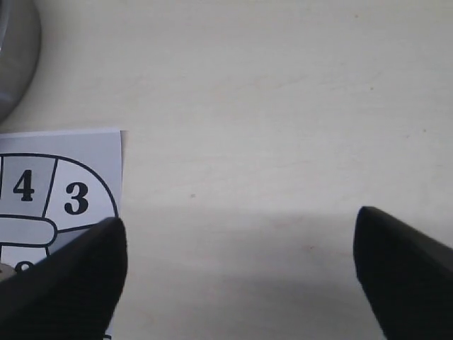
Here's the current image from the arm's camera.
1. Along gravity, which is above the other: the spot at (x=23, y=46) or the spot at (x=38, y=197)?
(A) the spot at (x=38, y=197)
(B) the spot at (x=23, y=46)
B
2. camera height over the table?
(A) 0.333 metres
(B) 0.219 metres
B
